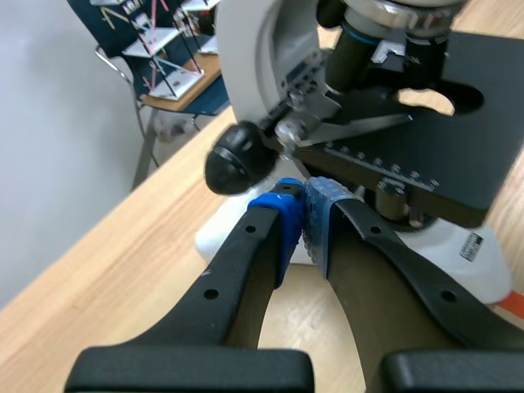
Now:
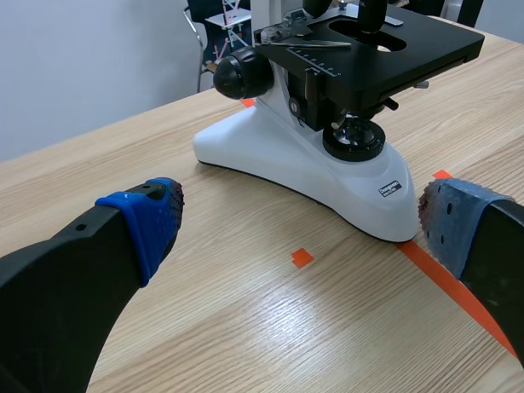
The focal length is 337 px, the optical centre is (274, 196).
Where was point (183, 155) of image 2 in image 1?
[185, 257]
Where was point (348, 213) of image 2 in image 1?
hidden
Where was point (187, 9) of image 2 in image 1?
[99, 48]
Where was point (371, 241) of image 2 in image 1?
hidden
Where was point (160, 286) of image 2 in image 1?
out of view
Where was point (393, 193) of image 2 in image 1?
[479, 252]
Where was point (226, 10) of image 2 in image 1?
[142, 36]
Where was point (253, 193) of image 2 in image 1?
[292, 284]
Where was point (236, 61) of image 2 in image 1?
[228, 152]
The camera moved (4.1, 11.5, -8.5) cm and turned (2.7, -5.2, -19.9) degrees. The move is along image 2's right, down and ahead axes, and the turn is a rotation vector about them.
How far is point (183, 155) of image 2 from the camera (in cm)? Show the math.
Match in image 1: (185, 257)
Lens distortion: small
With the camera's turn undone = (185, 257) rotated by (-2.7, 5.2, 19.9) degrees = (198, 243)
Disparity in y = 243 - 155 = 88 px
Pixels from centre = 243 - 196 = 47 px
Depth = (focal length * move down - pixels from centre * move ahead) / disparity = (337 * 11.5 - 47 * (-8.5)) / 88 = (3875.5 - (-399.5)) / 88 = 4275 / 88 = 48.6 cm
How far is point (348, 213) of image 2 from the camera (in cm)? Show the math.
Match in image 1: hidden, so can't triangulate
Depth: about 34.7 cm
